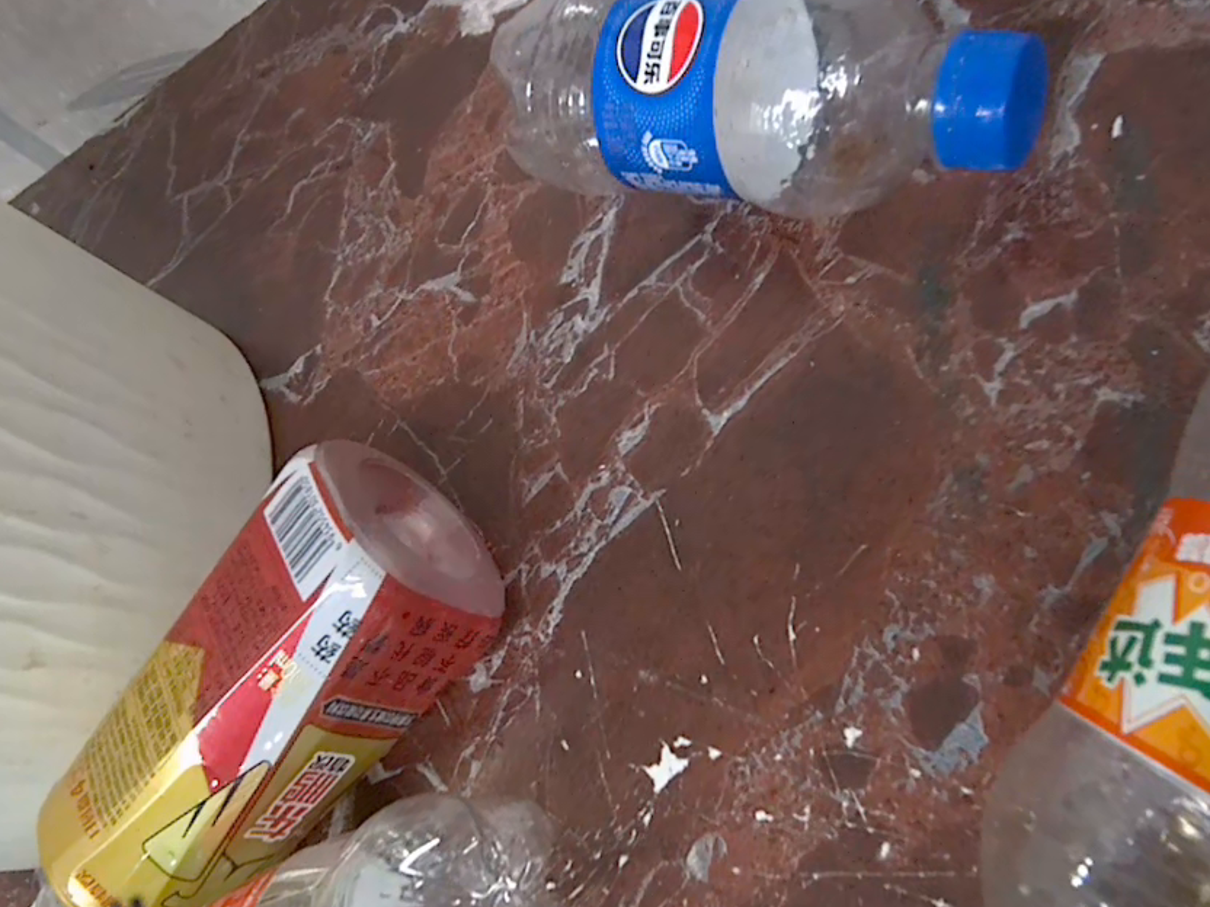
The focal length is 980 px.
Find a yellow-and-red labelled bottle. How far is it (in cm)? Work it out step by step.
Pixel: (342, 617)
Opposite edges: (141, 670), (331, 806)
Size in the image = √((331 − 141)² + (806 − 670)²) = 234 px
True size ≈ 6.5 cm
Depth = focal length × true size ÷ size in the image = 980 × 6.5 ÷ 234 = 27.2 cm
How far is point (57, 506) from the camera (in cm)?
30.0
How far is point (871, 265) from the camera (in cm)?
27.7
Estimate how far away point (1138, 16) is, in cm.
25.9
